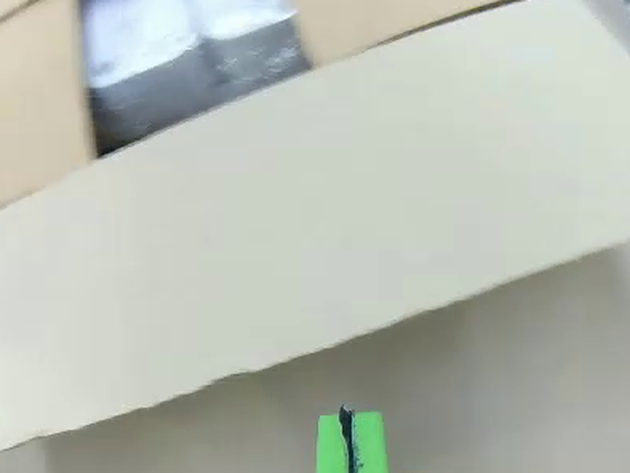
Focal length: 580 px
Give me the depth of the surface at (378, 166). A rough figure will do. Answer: roughly 20 cm
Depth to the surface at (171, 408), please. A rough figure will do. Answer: roughly 32 cm
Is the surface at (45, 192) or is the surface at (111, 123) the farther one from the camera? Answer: the surface at (111, 123)
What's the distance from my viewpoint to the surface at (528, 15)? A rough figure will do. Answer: roughly 22 cm
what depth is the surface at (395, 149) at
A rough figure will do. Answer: roughly 20 cm
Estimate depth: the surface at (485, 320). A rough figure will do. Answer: roughly 30 cm
